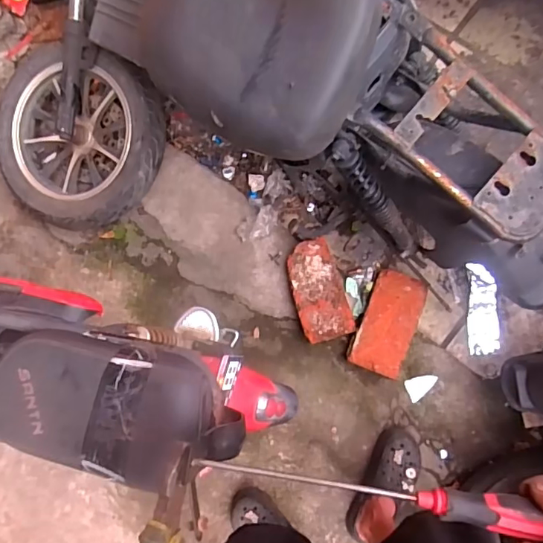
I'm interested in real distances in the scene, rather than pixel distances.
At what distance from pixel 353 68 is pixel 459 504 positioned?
545 millimetres

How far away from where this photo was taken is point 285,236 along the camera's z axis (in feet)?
4.337

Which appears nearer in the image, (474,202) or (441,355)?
(474,202)

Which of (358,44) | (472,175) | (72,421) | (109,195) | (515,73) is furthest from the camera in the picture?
(515,73)

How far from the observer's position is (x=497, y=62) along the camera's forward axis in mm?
1422

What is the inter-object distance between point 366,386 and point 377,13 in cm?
85.1

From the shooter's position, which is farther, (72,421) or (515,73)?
(515,73)

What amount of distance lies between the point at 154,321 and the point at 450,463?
0.811 m

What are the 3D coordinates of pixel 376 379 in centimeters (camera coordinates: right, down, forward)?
(25.8, 26.7, 122.7)

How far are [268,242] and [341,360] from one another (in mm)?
356

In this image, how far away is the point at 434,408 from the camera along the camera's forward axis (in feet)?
4.007

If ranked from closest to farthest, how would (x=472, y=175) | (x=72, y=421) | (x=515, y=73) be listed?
1. (x=72, y=421)
2. (x=472, y=175)
3. (x=515, y=73)

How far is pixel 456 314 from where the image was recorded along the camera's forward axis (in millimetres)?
1259

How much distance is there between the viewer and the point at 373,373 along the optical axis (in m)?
1.230

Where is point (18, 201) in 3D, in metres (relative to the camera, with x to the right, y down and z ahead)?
(-0.691, -0.190, 1.356)

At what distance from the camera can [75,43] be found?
46.40 inches

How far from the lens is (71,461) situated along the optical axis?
60.1 cm

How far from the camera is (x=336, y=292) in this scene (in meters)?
1.211

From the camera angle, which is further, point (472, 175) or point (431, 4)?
point (431, 4)

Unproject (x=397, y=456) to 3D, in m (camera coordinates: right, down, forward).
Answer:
(0.288, 0.422, 1.136)

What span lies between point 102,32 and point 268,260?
0.647 metres

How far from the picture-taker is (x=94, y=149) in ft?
4.262

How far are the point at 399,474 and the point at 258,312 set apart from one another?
501mm
